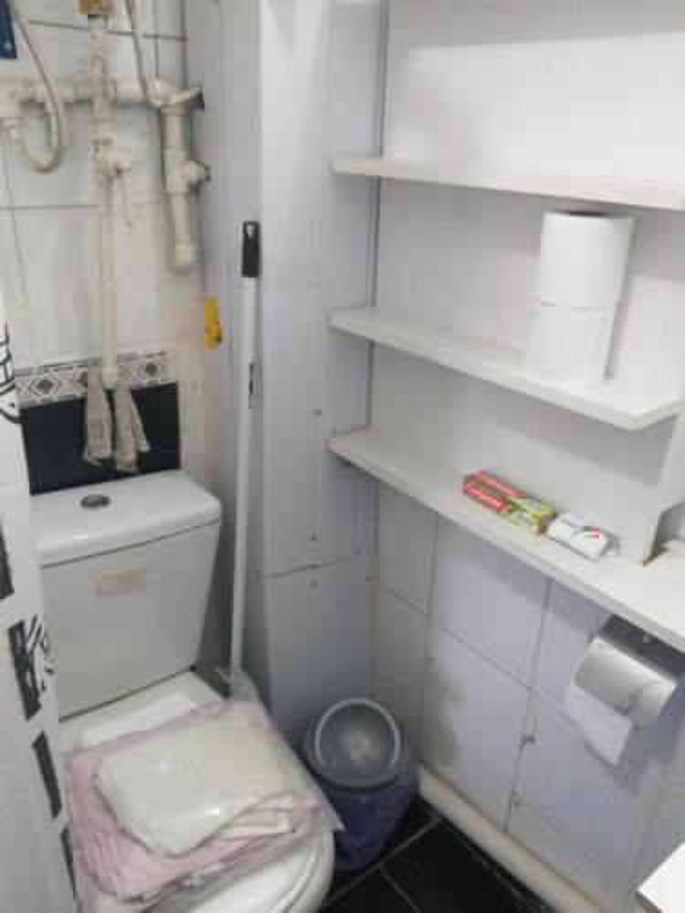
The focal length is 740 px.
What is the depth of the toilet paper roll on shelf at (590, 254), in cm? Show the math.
Opposite edges: (537, 259), (628, 259)
True span ≈ 11.6 cm
Span in the image = 628 - 537 = 91 px
Distance = focal length · true span / span in the image = 740 · 11.6 / 91 = 94.3 cm
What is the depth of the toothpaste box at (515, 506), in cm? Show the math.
Opposite edges: (465, 476), (549, 524)
True span ≈ 15.7 cm
Span in the image = √((549 - 465)² + (524 - 476)²) = 97 px
Distance = focal length · true span / span in the image = 740 · 15.7 / 97 = 119.8 cm
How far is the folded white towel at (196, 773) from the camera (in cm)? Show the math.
Opposite edges: (112, 815), (283, 761)
True span ≈ 29.5 cm
Span in the image = √((283 - 112)² + (815 - 761)²) = 179 px
Distance = focal length · true span / span in the image = 740 · 29.5 / 179 = 122.0 cm
